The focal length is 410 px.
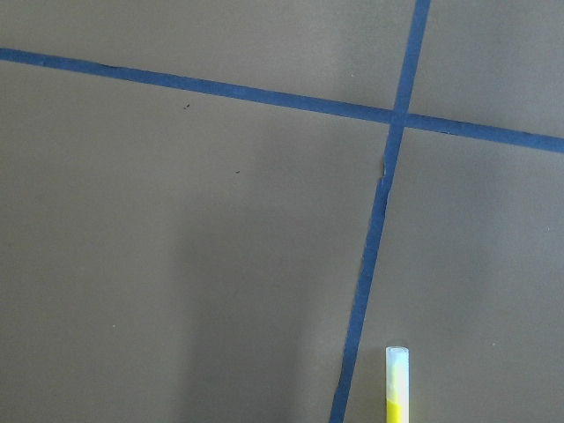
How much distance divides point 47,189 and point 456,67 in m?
0.332

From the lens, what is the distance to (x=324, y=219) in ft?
1.003

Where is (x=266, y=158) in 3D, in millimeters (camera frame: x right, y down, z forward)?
(-13, -40, 311)

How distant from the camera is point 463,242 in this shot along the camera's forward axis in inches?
11.55

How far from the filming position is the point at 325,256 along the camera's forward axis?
306 mm

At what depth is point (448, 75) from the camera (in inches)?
11.60

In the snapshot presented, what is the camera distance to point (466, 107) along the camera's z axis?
293 mm

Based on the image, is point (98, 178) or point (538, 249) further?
point (98, 178)

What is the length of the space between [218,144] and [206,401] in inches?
7.88

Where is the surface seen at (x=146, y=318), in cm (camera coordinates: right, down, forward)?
(-10.8, 8.6, 32.3)

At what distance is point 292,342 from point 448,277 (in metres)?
0.125

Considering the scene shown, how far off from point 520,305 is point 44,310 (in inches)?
14.46

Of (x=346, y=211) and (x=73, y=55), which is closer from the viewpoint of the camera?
(x=346, y=211)

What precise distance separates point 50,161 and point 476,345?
14.13 inches

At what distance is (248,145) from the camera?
313mm

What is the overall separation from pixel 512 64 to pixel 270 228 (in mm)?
210

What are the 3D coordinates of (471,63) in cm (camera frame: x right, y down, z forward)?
(13.6, -10.6, 29.3)

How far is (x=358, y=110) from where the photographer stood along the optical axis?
0.991 ft

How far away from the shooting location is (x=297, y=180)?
30.8 centimetres

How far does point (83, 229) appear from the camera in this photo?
330 mm

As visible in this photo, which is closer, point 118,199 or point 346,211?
point 346,211
